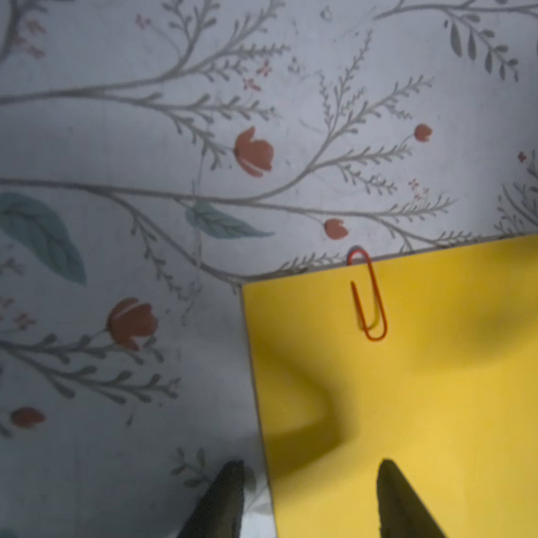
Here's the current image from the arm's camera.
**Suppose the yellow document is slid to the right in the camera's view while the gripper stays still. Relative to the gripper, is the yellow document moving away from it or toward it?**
Away from it

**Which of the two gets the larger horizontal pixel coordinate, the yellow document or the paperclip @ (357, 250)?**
The yellow document

